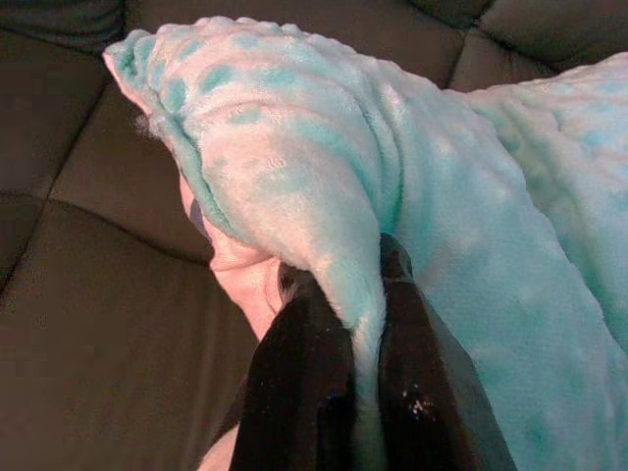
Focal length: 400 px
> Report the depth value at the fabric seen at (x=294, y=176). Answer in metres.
0.076 m
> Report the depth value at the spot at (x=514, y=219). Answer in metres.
0.124 m
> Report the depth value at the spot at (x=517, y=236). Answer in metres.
0.121 m
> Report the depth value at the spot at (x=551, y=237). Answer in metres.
0.129 m
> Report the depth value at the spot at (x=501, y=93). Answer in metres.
0.210 m
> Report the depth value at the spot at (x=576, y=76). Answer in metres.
0.231 m
